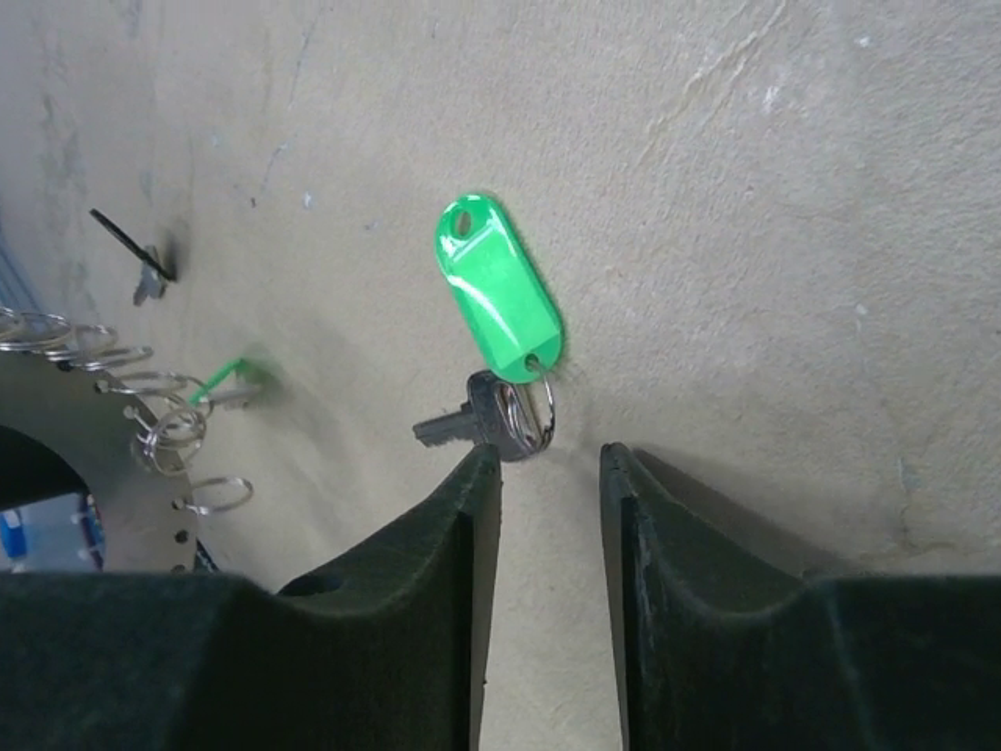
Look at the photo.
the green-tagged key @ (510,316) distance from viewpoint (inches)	6.2
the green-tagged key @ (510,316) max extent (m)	0.047
